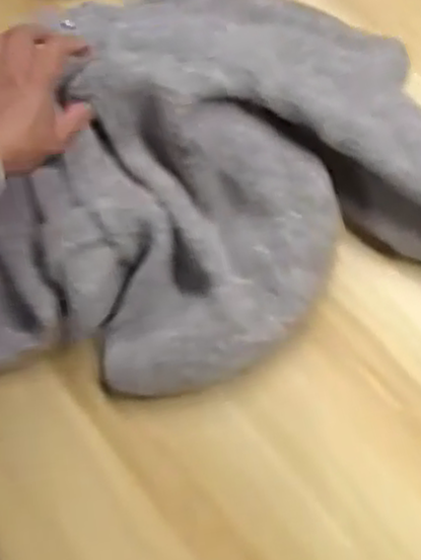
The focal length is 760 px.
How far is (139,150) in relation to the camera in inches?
25.35

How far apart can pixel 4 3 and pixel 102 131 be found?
306mm

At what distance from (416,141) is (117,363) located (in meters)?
0.299

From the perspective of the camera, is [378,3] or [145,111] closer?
[145,111]

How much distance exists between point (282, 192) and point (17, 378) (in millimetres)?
263

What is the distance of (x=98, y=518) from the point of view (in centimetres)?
63.7

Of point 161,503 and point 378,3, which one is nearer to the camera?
point 161,503

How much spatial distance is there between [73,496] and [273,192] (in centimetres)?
28.1

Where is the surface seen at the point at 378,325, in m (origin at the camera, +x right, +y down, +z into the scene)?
(0.141, 0.037, 0.641)

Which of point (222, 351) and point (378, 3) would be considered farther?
point (378, 3)

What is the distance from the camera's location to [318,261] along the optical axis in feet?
2.076

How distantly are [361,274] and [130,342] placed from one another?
0.652 ft

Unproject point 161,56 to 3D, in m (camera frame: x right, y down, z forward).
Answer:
(-0.041, -0.186, 0.621)

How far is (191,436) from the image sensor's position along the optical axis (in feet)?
2.090

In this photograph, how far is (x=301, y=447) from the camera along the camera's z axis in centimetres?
61.8

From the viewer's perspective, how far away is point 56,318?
0.643 meters

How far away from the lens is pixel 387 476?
1.979 ft

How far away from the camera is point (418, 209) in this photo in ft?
2.021

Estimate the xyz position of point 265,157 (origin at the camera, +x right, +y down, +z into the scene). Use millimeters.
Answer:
(45, -102, 625)

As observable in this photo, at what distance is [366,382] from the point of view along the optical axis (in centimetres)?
62.6

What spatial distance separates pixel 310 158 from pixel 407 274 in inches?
5.17
